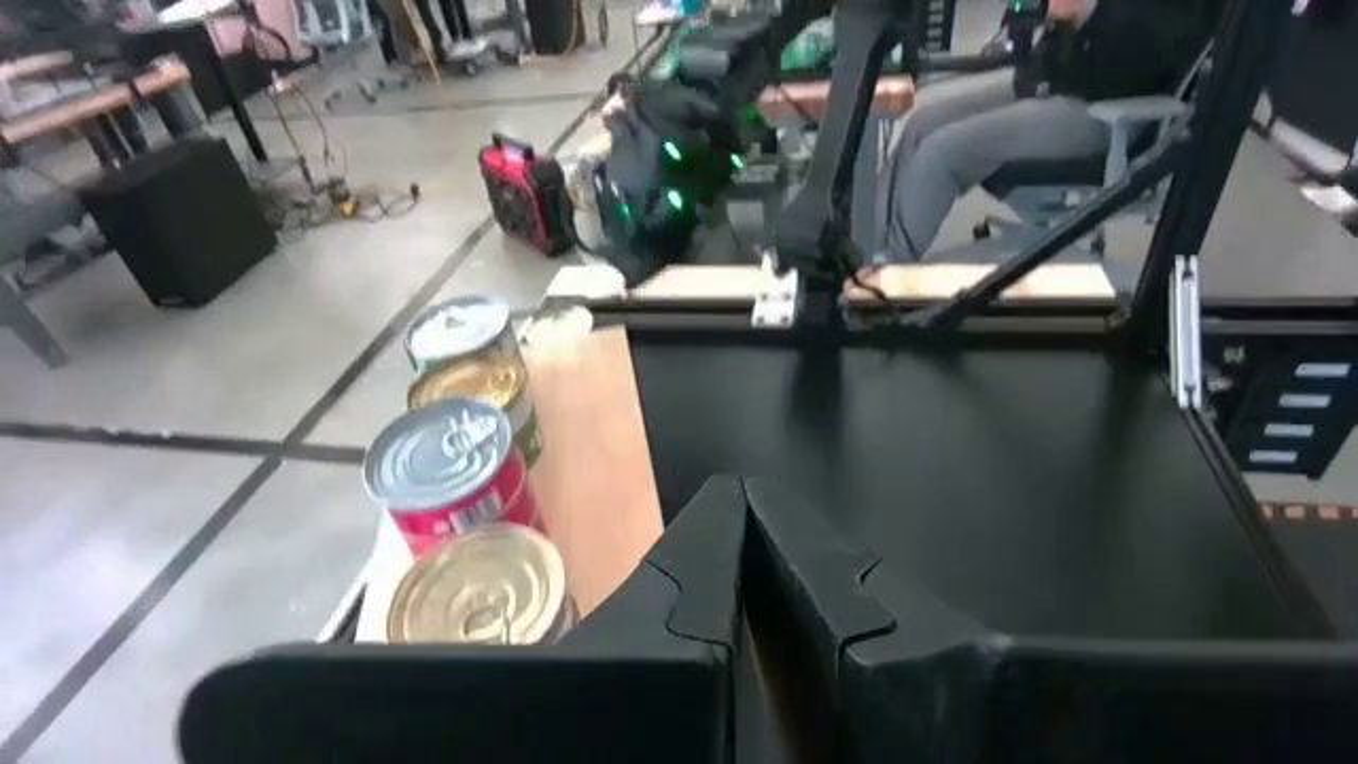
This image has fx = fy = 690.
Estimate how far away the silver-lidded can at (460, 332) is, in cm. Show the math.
Actual span ≈ 9.0 cm
Edge pixels: (405, 337), (511, 328)
Span in pixels = √((511 - 405)² + (337 - 328)²) = 106 px
Distance from the camera = focal length · actual span / span in pixels = 690 · 9.0 / 106 = 58.6 cm
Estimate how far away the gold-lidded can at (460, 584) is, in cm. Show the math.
Actual span ≈ 7.9 cm
Edge pixels: (399, 584), (565, 584)
Span in pixels = 565 - 399 = 166 px
Distance from the camera = focal length · actual span / span in pixels = 690 · 7.9 / 166 = 32.8 cm
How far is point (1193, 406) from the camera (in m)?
0.682
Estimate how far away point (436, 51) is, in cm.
550.8
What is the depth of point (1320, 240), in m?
2.506
